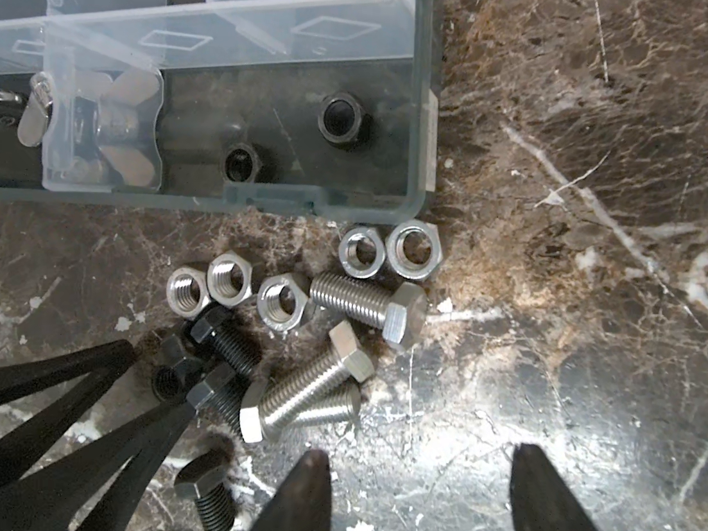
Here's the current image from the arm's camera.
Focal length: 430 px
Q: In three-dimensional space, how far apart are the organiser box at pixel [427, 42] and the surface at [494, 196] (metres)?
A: approx 0.068 meters
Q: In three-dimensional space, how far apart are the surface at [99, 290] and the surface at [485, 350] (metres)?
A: approx 0.211 meters
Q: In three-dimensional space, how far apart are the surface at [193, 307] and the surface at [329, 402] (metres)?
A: approx 0.084 meters
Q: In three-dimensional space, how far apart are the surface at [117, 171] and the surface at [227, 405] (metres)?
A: approx 0.112 meters
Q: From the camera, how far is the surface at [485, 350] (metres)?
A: 0.183 meters, roughly.
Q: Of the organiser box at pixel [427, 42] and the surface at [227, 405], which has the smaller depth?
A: That's the organiser box at pixel [427, 42].
